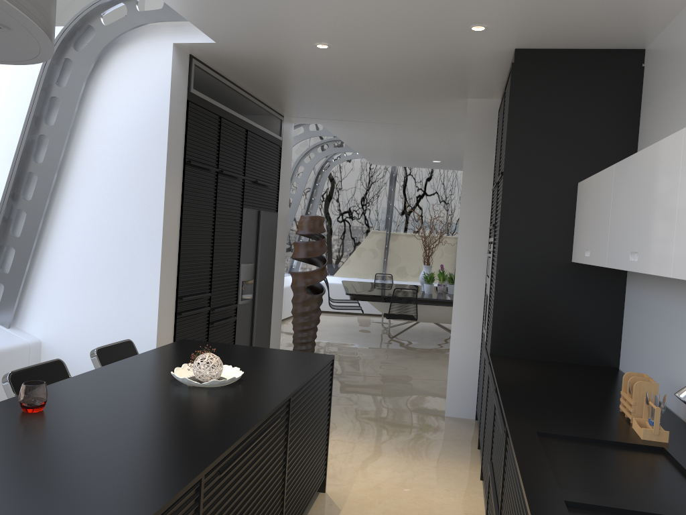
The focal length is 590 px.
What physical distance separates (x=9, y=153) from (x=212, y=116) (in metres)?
1.55

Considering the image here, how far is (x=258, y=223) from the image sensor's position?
619 cm

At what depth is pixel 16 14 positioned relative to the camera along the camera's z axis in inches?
41.2

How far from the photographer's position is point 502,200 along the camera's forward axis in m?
3.96

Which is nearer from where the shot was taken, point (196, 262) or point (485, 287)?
point (196, 262)

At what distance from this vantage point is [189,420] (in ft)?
7.38

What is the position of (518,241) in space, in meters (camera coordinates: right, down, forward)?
(1.16, -0.10, 3.94)

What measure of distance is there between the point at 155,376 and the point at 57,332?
2.15 meters

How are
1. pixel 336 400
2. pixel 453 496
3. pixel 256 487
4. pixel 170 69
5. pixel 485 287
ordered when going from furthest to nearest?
pixel 336 400
pixel 485 287
pixel 170 69
pixel 453 496
pixel 256 487

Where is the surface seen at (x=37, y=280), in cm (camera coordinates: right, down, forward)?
(-236, 18, 460)

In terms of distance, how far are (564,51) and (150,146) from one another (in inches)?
116

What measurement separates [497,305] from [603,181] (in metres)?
1.16

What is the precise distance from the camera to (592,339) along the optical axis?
3.87m

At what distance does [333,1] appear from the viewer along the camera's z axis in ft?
11.0

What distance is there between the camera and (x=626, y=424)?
8.44 ft

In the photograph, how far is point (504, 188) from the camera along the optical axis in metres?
3.95

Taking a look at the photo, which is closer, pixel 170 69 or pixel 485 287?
pixel 170 69

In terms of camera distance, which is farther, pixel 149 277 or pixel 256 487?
pixel 149 277

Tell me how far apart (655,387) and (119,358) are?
2.87 m

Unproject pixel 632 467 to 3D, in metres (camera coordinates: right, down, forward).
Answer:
(1.03, 0.75, 2.11)

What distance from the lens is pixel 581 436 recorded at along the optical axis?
2.37 meters

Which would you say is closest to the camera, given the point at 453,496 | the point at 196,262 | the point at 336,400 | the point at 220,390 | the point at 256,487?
the point at 256,487

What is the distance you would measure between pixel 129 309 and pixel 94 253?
505mm
